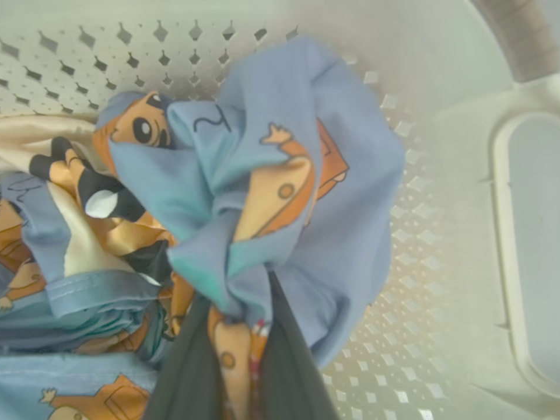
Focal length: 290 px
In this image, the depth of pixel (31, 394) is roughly 11 cm.
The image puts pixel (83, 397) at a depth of 12 cm.
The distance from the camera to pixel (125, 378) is 13 cm.
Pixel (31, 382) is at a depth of 11 cm.
